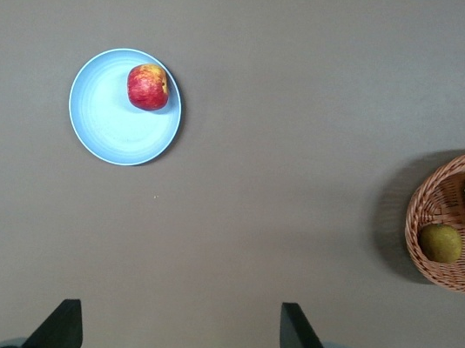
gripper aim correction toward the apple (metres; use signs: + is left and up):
[+0.08, +0.21]
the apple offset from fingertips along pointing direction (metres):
0.39
